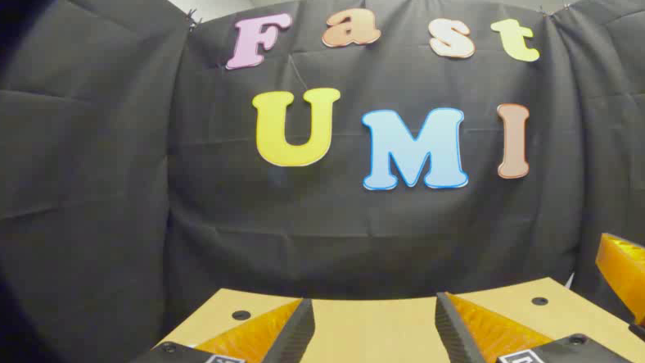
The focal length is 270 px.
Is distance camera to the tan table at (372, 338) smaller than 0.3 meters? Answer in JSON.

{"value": false}

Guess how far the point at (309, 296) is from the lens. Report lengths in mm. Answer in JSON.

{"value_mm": 1050}

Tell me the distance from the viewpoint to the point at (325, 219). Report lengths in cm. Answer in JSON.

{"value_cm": 105.5}

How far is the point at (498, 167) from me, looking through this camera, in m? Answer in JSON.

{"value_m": 0.901}

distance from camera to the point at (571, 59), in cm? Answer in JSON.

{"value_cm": 73.8}

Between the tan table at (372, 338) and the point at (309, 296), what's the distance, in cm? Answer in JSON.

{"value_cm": 49.2}

